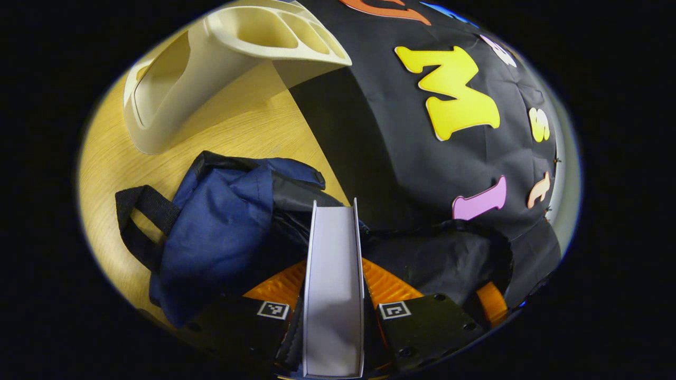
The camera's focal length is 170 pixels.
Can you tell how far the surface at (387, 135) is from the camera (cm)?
41.3 cm
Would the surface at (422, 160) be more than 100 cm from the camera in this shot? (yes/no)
No
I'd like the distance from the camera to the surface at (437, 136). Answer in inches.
15.4 in
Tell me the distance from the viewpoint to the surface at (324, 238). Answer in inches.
5.0 in
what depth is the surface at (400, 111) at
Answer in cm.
36.7 cm
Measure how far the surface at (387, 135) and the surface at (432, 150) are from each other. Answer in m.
0.148 m
